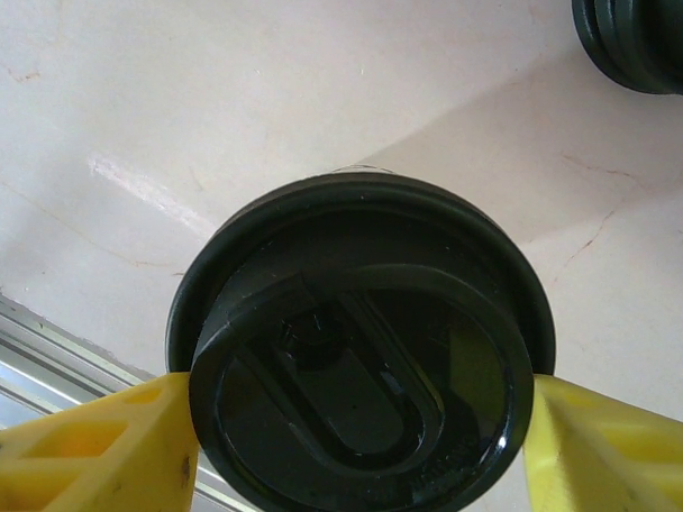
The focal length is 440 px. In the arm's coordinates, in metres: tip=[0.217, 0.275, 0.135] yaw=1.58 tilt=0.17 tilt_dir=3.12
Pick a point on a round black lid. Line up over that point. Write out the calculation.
Round black lid: at (358, 354)
Where the gripper would land: (362, 400)
Gap right in the picture ≈ -0.001 m
Gap up in the picture ≈ 0.012 m
Picture right, in the arm's axes = (cos(yaw), sin(yaw)) = (cos(1.58), sin(1.58)) = (-0.009, 1.000)
Picture up, in the arm's axes = (-sin(yaw), cos(yaw)) = (-1.000, -0.009)
Move = gap right × picture right + gap up × picture up = -0.001 × (-0.009, 1.000) + 0.012 × (-1.000, -0.009) = (-0.012, -0.001) m
Target = tip + move = (0.217, 0.275) + (-0.012, -0.001) = (0.205, 0.274) m
Distance to move = √((-0.012)² + (-0.001)²) = 0.012 m
Lined up already (within 0.02 m)? 0.012 < 0.02, so yes
